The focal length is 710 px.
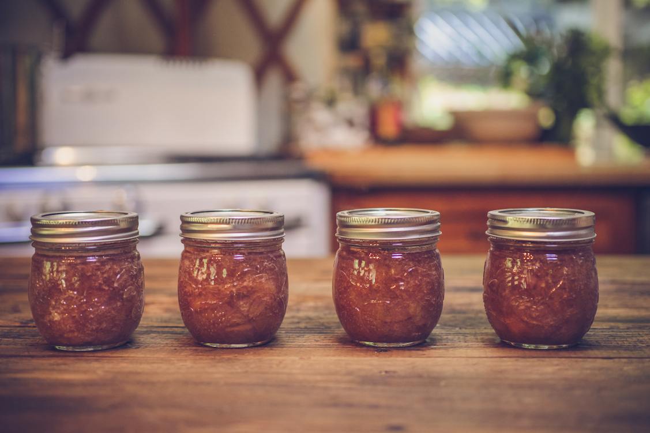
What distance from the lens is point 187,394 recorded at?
1.37ft

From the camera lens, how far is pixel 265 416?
38cm

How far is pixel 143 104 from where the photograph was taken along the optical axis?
245 centimetres

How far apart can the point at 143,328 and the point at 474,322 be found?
28 cm

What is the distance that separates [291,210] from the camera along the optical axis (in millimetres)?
1749

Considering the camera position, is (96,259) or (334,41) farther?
(334,41)

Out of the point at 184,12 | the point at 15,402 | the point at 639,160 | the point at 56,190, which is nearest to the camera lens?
the point at 15,402

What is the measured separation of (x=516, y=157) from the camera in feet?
6.70

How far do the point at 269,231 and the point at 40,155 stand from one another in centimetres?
185

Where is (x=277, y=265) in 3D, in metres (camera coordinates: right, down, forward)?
(-0.04, 0.04, 0.54)

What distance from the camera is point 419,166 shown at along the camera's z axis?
74.7 inches

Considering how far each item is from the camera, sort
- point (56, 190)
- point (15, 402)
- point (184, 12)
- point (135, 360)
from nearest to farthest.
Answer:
1. point (15, 402)
2. point (135, 360)
3. point (56, 190)
4. point (184, 12)

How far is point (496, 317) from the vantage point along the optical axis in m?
0.53

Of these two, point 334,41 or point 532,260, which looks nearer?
point 532,260

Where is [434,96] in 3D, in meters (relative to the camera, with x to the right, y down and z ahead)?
(0.70, -0.77, 4.54)

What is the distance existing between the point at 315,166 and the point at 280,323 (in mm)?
1408

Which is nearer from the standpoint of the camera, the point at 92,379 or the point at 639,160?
the point at 92,379

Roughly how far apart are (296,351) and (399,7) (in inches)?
152

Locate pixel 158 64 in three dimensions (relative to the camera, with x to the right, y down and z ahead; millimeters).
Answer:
(-587, -534, 2484)

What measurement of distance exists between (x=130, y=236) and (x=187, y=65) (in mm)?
2092

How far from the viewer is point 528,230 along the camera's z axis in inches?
19.9

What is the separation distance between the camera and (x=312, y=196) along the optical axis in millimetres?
1786

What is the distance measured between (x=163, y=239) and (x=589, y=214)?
1273mm
